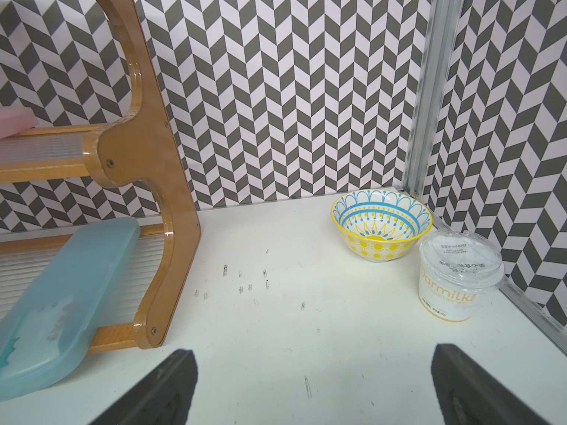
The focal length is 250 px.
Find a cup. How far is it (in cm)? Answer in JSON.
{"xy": [459, 276], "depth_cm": 22.3}
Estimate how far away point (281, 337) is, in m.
0.243
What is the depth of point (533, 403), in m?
0.192
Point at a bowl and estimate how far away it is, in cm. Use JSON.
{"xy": [382, 223], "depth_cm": 36.3}
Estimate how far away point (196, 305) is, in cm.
27.5
